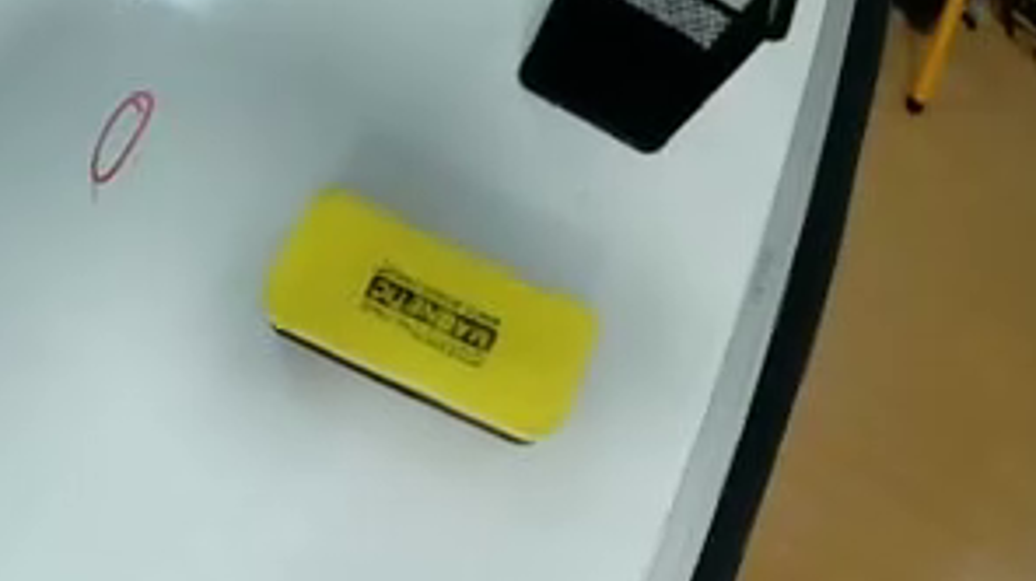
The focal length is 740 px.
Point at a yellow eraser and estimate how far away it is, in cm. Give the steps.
Position in the image: (365, 292)
Edge pixels: (285, 248), (576, 387)
Size in pixels = √((576 - 285)² + (387 - 248)²) = 322 px
True size ≈ 10.9 cm
Distance = focal length · true size / size in pixels = 740 · 10.9 / 322 = 25.0 cm
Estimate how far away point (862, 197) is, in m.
1.42
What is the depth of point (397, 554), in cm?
24.3
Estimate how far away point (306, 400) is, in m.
0.25
